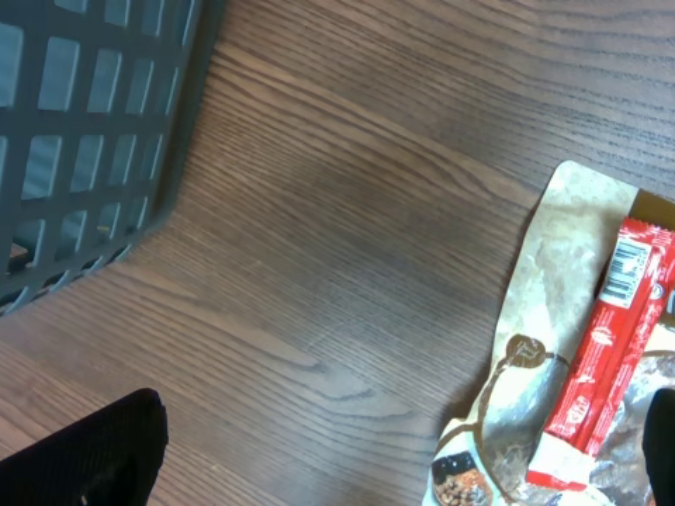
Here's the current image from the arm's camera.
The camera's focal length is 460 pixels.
how much left or right till im lined up with the red stick pack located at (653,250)
I need it in inches. Leave out the unit. Count right as positive.
4.8
depth of the red stick pack
I need it in inches. Leave out the unit.
8.5
